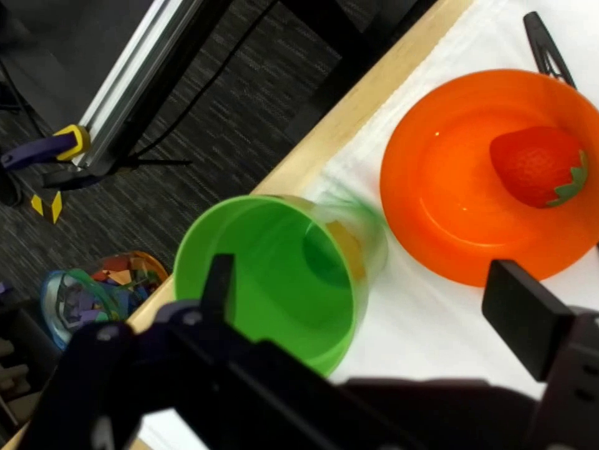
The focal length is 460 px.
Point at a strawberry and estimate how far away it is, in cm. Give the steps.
Pixel: (535, 165)
Edges: (531, 128), (551, 207)
Apparent span = sqrt((551 - 531)**2 + (207 - 128)**2) = 81 px
Real span ~ 4.5 cm
Distance = focal length * real span / apparent span = 460 * 4.5 / 81 = 25.6 cm
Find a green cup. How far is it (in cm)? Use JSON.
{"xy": [279, 269], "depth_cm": 31.1}
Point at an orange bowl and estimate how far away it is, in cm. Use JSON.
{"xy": [435, 206], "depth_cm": 30.2}
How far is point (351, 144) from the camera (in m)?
0.320
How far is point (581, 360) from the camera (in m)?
0.093
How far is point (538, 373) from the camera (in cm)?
13.0
